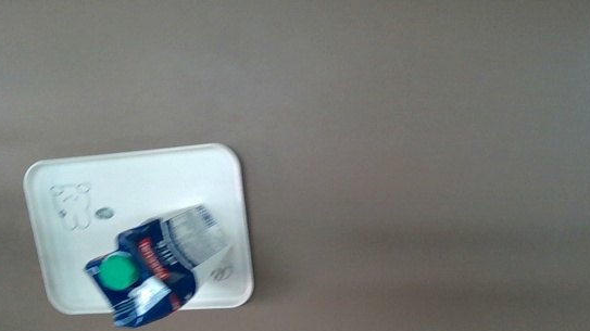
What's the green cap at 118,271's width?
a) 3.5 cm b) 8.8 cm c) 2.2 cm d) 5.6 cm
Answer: a)
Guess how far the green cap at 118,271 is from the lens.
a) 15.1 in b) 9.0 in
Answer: a)
